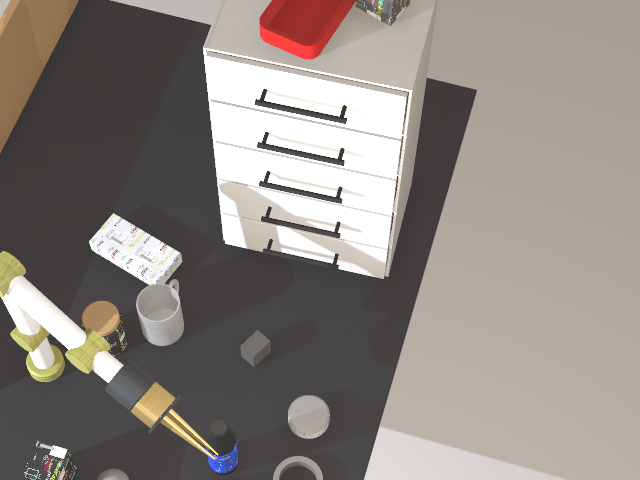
<question>narrower than 0.72 feet, the box located at column 135, row 251? Return a boolean.</question>
<answer>true</answer>
<question>Could you tell me the width of the can located at column 308, row 416? Report lengths in feet. Use a full sentence.</question>
<answer>The estimated width of the can located at column 308, row 416 is 0.3 feet.</answer>
<question>The block located at column 255, row 348 is how far from the jar located at column 106, row 324? Report lengths in feet. Use a full sentence.</question>
<answer>The vector from the jar located at column 106, row 324 to the block located at column 255, row 348 has a length of 1.0 feet.</answer>
<question>Measure longest side of the box located at column 135, row 251. Report lengths in feet. Use a full sentence.</question>
<answer>The overall length of the box located at column 135, row 251 works out to 0.6 feet.</answer>
